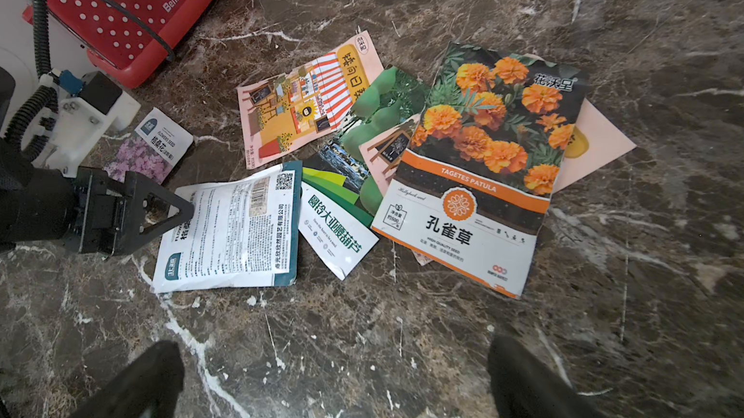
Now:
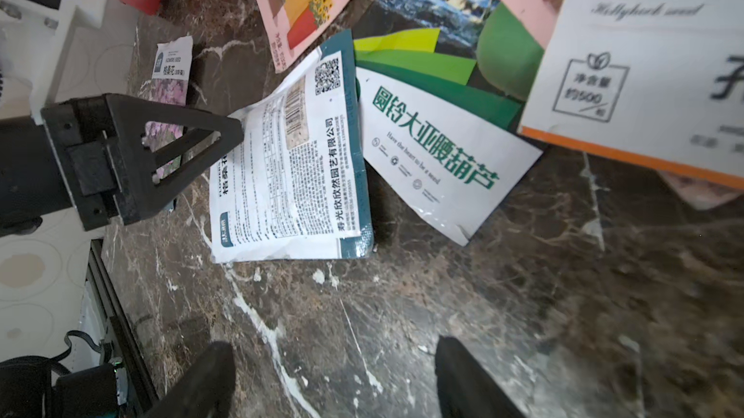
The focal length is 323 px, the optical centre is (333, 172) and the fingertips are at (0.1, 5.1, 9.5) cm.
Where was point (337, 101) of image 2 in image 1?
[288, 196]
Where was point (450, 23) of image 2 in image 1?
[351, 176]
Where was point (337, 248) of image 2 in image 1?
[271, 279]
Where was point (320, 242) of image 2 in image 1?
[260, 276]
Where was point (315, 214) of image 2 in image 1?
[261, 258]
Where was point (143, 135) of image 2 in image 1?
[145, 199]
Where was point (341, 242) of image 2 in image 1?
[275, 276]
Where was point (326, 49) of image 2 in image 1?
[286, 166]
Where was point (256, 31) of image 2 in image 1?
[232, 137]
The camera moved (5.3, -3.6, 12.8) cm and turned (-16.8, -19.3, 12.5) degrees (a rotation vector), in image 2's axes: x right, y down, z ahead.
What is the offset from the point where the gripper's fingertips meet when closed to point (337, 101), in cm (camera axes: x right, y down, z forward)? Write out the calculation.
In image 1: (288, 196)
Lens distortion: small
With the camera's turn undone = (288, 196) rotated by (16.8, 19.3, -12.5) degrees = (394, 97)
Parallax in x = 394 − 337 = 57 px
Pixels from centre = 394 − 333 = 61 px
Depth = (focal length × move right − pixels from centre × move ahead) / parallax = (323 × 5.3 − 61 × 12.8) / 57 = (1711.9 − 780.8) / 57 = 931.1 / 57 = 16.3 cm
Right of the camera ≈ 0.2 cm
Down from the camera ≈ -3.3 cm
Offset = (right, down, depth) − fingertips = (0.2, -3.3, 16.3) − (0.1, 5.1, 9.5) = (0.1, -8.4, 6.8) cm
Would the fingertips close on that exact spot? no
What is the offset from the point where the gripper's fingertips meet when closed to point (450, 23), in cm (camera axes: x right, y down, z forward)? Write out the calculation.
In image 1: (351, 176)
Lens distortion: small, but non-square pixels can throw off triangulation
Estimated depth ≈ 13.3 cm
Right of the camera ≈ 4.8 cm
Down from the camera ≈ -5.7 cm
Offset = (right, down, depth) − fingertips = (4.8, -5.7, 13.3) − (0.1, 5.1, 9.5) = (4.7, -10.8, 3.8) cm
Would the fingertips close on that exact spot? no
